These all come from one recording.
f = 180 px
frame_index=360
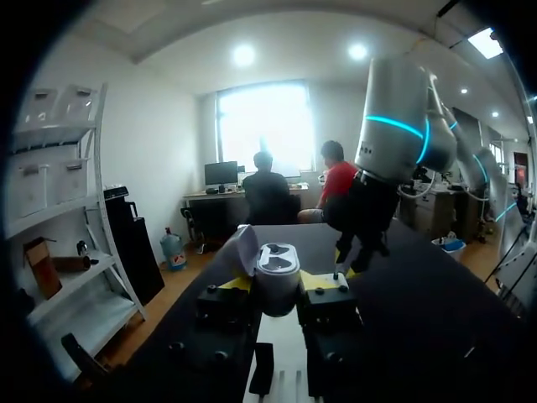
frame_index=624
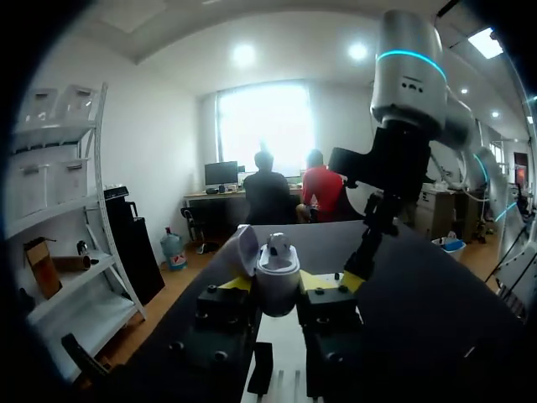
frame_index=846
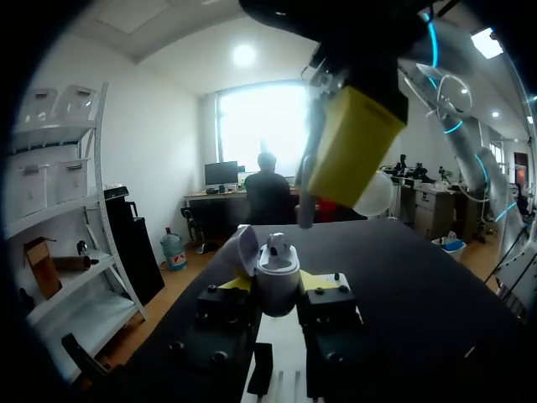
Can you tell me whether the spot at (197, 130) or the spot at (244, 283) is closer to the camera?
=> the spot at (244, 283)
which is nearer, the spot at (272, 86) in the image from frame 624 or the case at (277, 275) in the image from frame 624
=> the case at (277, 275) in the image from frame 624
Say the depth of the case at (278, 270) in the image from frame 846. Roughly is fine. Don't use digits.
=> nine centimetres
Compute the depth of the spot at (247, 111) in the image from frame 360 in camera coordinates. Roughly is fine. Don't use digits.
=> two hundred sixty-three centimetres
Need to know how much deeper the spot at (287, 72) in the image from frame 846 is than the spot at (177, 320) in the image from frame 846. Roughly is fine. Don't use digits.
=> one hundred ninety-three centimetres
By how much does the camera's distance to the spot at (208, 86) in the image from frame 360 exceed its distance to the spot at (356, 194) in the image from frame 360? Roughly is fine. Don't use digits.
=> two hundred eight centimetres
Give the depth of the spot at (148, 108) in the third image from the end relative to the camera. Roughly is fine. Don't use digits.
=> one hundred forty-eight centimetres
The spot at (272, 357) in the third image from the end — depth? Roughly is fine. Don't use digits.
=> fifteen centimetres
